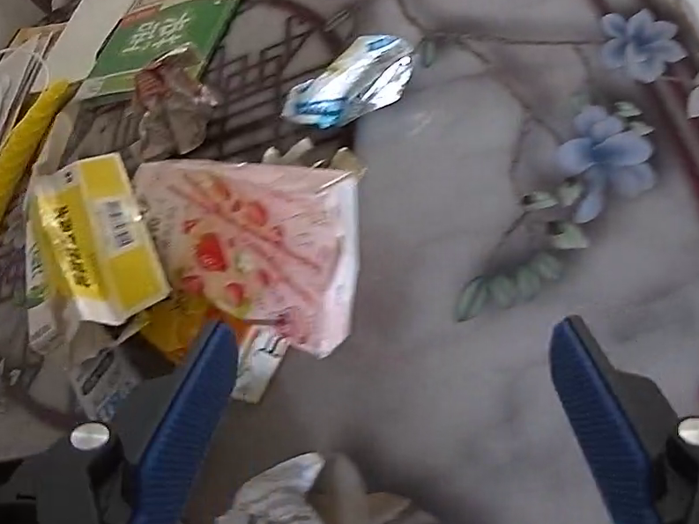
If I poke the crumpled foil at column 174, row 105 on its right side, will it slide toward the centre of the photo?

no

If the green book at column 188, row 12 were knocked directly away from the silver-blue wrapper at column 351, row 83, would it slide toward the left or right edge of the picture?

left

Camera's view: is leftward or rightward the way to push the silver-blue wrapper at column 351, row 83 so it ends up touching the green book at column 188, row 12?

leftward

Is `depth(the crumpled foil at column 174, row 105) - depth(the pink wrapper at column 267, row 241)` negative or positive?

positive

